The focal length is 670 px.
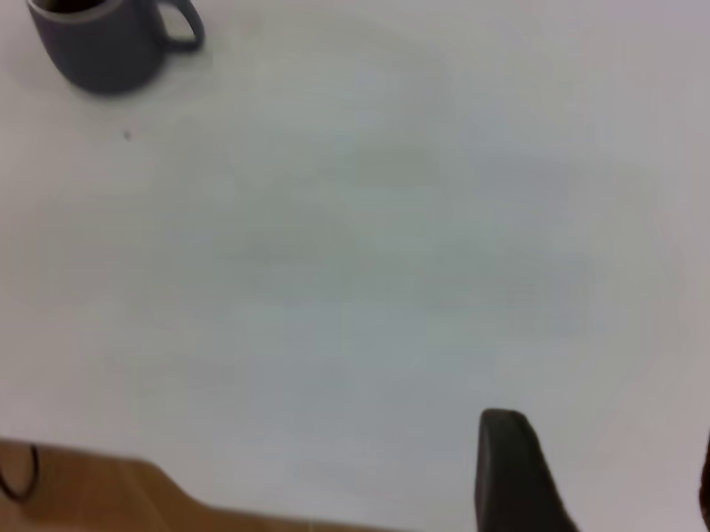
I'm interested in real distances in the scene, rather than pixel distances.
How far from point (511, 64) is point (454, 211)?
152mm

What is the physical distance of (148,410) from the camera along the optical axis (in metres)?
0.472

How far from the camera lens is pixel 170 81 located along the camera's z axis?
0.576 m

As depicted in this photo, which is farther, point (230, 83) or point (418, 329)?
point (230, 83)

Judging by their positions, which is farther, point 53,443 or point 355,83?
point 355,83

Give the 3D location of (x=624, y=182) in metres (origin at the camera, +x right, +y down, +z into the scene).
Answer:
(0.218, -0.071, 0.539)

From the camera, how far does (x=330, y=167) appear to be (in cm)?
54.5

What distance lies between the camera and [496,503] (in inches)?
3.51

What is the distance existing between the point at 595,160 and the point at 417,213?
0.498 ft

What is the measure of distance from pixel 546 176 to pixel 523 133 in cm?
4.3

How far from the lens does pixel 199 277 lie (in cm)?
51.0

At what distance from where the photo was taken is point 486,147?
552 mm

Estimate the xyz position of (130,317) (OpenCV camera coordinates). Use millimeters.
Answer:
(-161, 34, 498)

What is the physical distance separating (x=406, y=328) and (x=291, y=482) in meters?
0.134

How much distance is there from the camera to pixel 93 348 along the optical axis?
0.489 metres

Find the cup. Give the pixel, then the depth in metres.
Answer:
(105, 50), 0.523 metres

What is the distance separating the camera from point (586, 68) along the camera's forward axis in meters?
0.581
